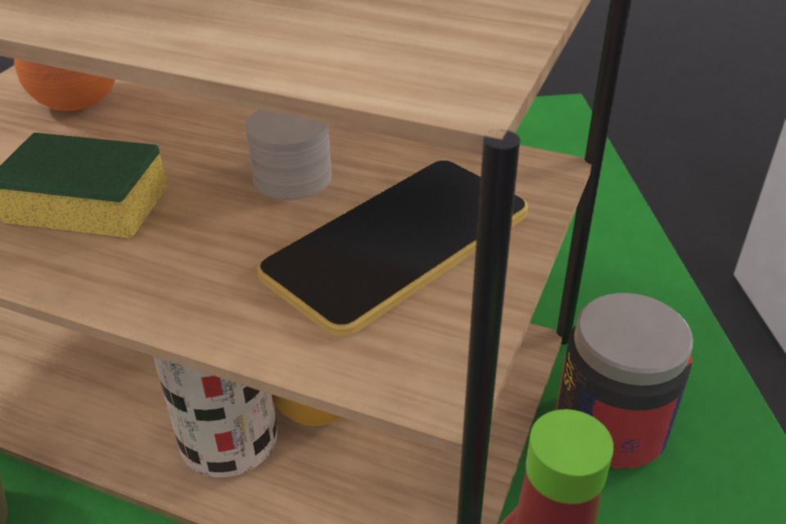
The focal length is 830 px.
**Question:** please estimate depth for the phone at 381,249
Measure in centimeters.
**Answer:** Estimated at 47.4 cm.

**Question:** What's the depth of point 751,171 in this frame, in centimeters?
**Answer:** It's 217.3 cm away.

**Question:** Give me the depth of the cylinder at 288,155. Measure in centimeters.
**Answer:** Approximately 50.4 cm.

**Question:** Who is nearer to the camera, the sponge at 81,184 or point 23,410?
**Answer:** It's the sponge at 81,184.

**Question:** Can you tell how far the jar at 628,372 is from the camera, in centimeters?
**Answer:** About 51.0 cm.

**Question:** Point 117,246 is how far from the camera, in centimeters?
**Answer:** Its depth is about 49.1 cm.

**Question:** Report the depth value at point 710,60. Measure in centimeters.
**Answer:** Looks like 266.5 cm.

